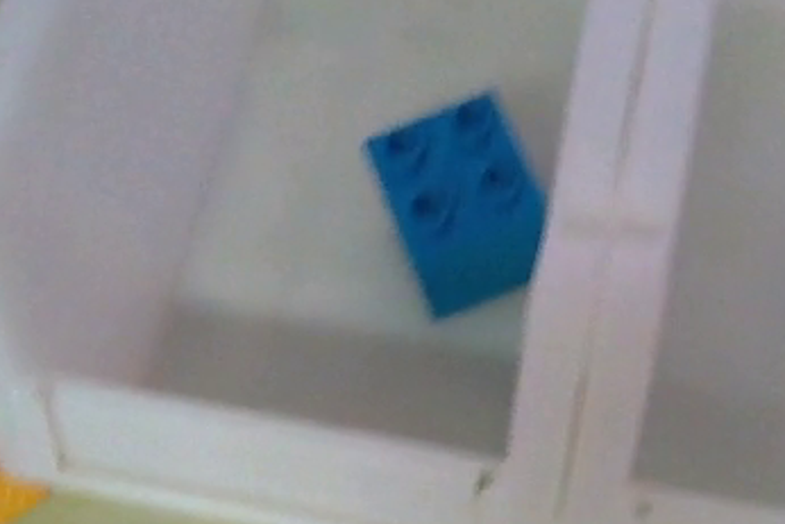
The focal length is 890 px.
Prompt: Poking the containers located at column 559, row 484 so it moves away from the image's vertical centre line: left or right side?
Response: Left.

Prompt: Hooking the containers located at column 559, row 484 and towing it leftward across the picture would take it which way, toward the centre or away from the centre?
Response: Toward the centre.

